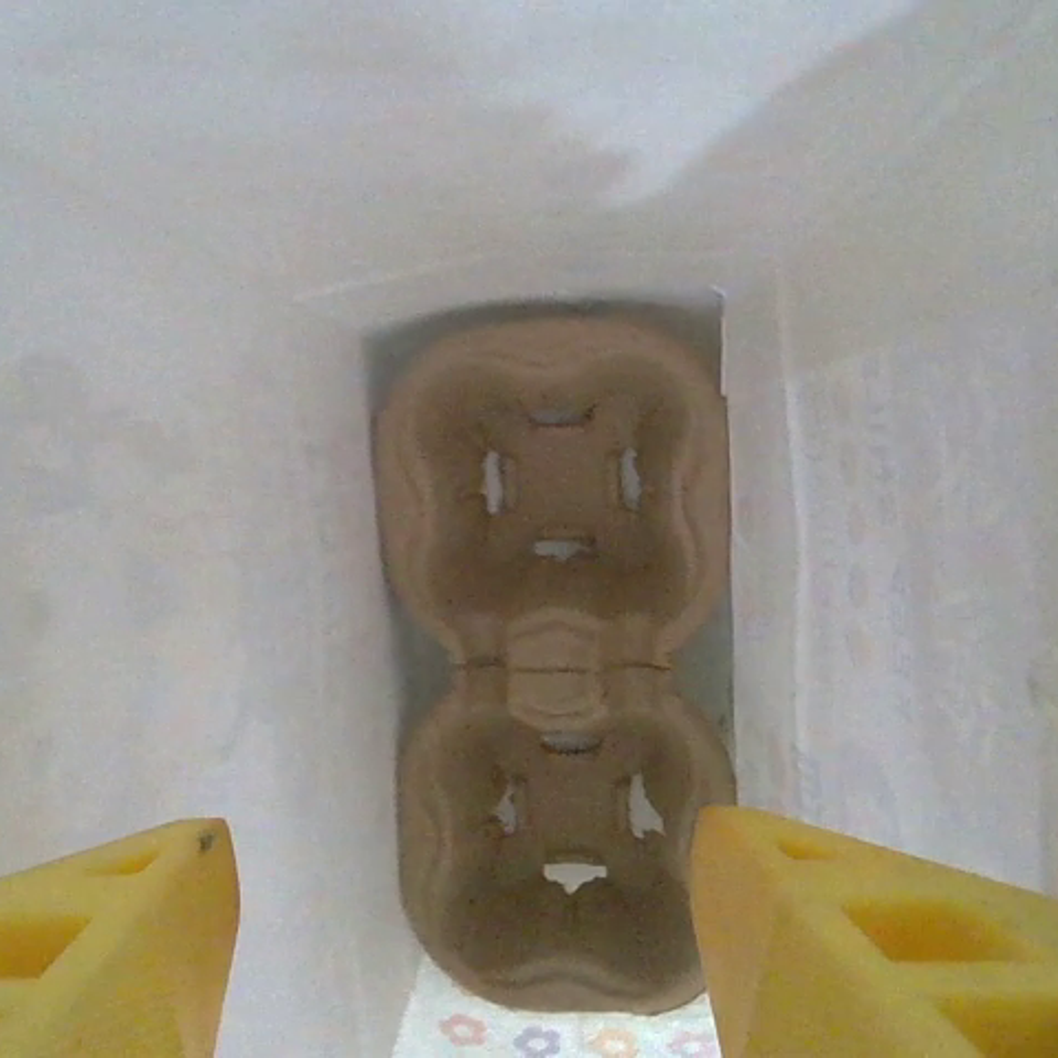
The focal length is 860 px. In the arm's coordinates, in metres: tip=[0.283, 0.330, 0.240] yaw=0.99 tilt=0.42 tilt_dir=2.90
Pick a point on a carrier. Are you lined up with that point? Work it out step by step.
Carrier: at (552, 662)
Going straight down, the gripper lands at: (547, 616)
Error right in the picture: about 0.001 m
Error up in the picture: about -0.015 m
Picture right, in the arm's axes = (cos(yaw), sin(yaw)) = (cos(0.99), sin(0.99)) = (0.549, 0.836)
Picture up, in the arm's axes = (-sin(yaw), cos(yaw)) = (-0.836, 0.549)
Move = error right * picture right + error up * picture up = 0.001 * (0.549, 0.836) + (-0.015) * (-0.836, 0.549) = (0.013, -0.007) m
Target = tip + move = (0.283, 0.330) + (0.013, -0.007) = (0.296, 0.323) m
Length of the move = sqrt(0.013^2 + (-0.007)^2) = 0.015 m
Lined up (within 0.02 m)? 0.015 < 0.02, so yes
